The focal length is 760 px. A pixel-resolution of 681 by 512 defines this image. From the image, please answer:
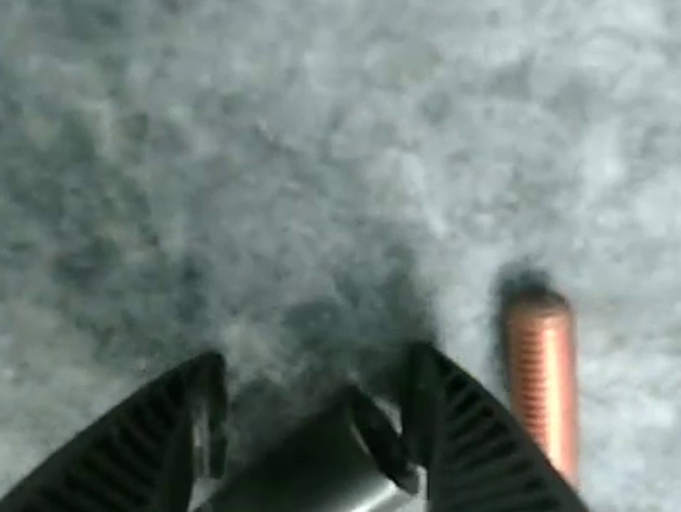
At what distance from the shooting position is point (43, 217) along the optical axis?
119 millimetres

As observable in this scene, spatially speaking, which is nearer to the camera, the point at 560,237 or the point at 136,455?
the point at 136,455

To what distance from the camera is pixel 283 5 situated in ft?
0.351

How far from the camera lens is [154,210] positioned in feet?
0.391

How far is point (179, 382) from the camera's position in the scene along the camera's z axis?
0.378 ft

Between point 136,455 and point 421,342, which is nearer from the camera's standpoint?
point 136,455

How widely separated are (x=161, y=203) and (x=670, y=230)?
0.080 m

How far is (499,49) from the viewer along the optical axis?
0.110 metres

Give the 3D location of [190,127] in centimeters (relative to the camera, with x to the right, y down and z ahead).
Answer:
(-2.3, -1.9, 11.4)

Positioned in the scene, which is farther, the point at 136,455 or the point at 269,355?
the point at 269,355

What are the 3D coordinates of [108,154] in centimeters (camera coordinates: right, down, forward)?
(-3.6, -1.6, 11.5)

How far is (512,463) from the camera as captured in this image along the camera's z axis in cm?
10.1

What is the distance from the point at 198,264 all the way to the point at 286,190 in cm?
1.9

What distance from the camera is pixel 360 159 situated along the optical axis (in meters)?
0.117

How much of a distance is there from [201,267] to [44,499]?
0.045 m

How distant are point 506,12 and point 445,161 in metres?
0.023

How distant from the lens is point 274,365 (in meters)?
0.132

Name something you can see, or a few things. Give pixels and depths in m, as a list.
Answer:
- copper-coloured bolt (541, 375): 0.125 m
- sleeve (301, 499): 0.126 m
